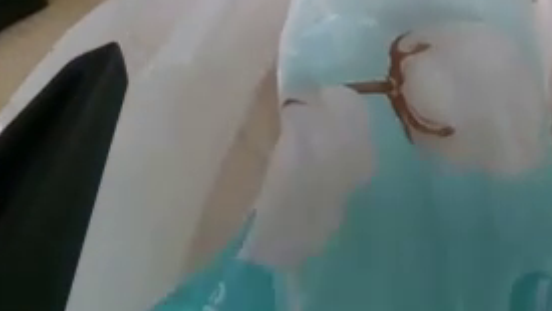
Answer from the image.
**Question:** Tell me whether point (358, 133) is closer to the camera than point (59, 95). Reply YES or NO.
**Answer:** NO

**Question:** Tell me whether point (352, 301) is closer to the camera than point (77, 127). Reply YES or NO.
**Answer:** NO

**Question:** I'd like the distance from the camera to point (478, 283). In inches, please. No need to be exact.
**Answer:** 5 in

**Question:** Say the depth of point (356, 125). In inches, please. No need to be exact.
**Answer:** 5 in

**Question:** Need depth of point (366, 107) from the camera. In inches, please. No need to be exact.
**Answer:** 5 in

